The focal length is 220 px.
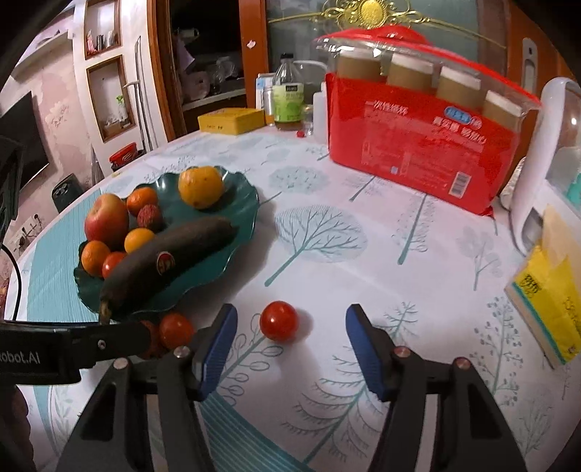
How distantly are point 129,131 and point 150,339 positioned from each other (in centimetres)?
166.0

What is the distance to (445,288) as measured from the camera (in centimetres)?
17.1

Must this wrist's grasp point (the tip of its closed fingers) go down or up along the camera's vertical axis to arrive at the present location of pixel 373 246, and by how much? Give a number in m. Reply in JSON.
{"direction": "up", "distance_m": 0.040}

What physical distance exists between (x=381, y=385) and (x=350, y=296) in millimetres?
111

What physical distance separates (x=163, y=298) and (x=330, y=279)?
0.466 feet

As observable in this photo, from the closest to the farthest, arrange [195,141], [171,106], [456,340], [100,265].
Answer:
[456,340], [100,265], [195,141], [171,106]

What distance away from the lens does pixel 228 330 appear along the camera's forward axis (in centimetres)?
10.4

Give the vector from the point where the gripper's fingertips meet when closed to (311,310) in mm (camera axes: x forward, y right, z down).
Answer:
(38, 14, 10)

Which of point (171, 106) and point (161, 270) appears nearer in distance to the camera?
point (161, 270)

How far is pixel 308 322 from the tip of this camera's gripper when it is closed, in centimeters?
3.7

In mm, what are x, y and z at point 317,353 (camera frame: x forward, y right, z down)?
(143, 18, 72)

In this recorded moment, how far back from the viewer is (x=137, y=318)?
0.437ft

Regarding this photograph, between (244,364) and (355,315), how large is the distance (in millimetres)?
86

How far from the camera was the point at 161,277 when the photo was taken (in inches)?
6.85

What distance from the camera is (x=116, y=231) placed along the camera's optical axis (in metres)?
0.20

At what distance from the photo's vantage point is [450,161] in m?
0.22

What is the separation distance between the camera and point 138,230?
18.6 centimetres

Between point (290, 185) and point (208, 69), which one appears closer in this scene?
point (290, 185)

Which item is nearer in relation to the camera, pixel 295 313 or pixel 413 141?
pixel 295 313

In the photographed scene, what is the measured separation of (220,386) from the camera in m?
0.13

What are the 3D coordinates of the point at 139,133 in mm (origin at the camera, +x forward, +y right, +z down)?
(1111, -1045, -808)

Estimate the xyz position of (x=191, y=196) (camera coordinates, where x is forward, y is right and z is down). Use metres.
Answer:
(0.227, -0.113, -0.061)

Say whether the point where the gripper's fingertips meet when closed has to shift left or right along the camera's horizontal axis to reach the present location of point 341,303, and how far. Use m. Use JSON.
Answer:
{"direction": "right", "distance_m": 0.039}

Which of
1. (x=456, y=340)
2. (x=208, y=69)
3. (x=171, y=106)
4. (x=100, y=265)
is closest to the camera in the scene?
(x=456, y=340)

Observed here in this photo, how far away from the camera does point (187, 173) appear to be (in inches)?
8.84

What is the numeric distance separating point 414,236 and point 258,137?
0.40 meters

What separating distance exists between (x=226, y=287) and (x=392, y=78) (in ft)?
0.99
